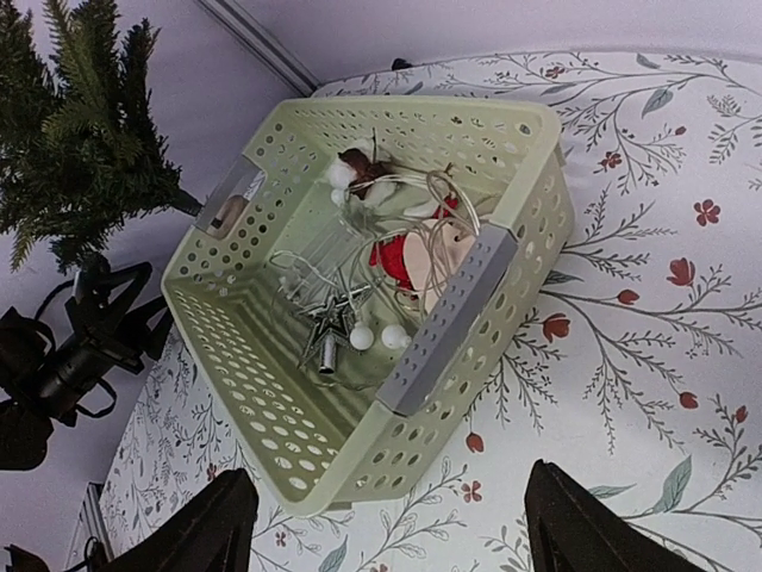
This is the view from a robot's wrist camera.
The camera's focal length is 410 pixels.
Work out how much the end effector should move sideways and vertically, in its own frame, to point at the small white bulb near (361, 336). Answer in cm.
1.5 centimeters to the left and 5.5 centimeters down
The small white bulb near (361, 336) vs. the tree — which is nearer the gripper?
The small white bulb
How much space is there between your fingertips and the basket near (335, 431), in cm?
About 16.7 centimeters
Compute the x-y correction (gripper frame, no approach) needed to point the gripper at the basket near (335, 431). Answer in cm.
3.2 centimeters to the left and 10.7 centimeters down
